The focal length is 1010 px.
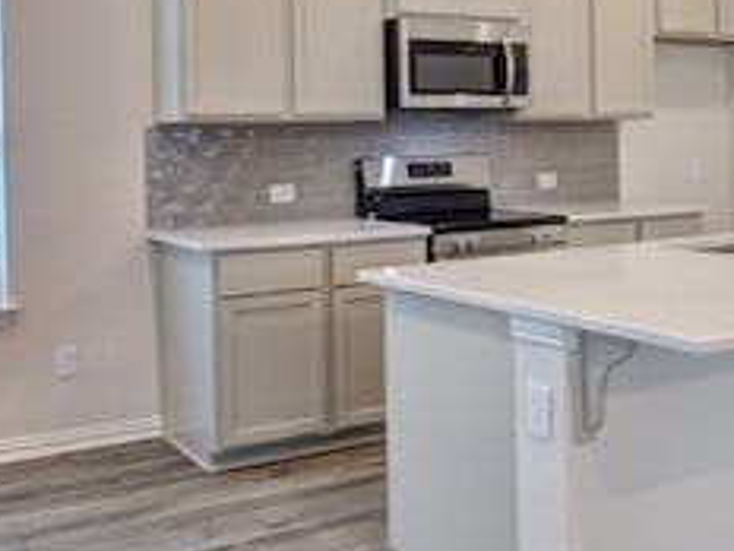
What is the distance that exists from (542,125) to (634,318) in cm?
331

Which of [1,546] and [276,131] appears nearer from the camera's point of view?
[1,546]

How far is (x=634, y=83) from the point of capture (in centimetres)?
511

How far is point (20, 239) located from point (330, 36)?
1468mm

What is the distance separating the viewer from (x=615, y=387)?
2.21 meters

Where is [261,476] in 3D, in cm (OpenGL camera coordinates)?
(-39, -70, -374)

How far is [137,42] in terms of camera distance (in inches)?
157

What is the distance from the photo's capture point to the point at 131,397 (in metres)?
4.16

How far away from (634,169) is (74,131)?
120 inches

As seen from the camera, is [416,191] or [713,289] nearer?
[713,289]

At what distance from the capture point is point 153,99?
4042 millimetres

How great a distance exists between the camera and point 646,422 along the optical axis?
228cm

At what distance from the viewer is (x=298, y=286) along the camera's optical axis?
3.83m

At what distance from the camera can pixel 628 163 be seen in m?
5.48

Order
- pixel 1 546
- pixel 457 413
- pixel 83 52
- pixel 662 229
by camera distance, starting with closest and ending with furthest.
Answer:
pixel 457 413 → pixel 1 546 → pixel 83 52 → pixel 662 229

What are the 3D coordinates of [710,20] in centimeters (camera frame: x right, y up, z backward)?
(182, 137, -534)

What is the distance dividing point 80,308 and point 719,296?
8.52 feet

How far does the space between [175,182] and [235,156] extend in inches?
11.3

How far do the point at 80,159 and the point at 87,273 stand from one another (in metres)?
0.45

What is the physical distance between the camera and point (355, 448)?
4061 mm

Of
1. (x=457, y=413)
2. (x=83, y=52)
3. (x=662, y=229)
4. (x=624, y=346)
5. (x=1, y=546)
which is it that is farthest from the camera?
(x=662, y=229)

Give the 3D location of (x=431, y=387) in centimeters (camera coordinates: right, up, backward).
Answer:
(16, -27, -263)

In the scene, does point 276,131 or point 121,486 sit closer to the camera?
point 121,486
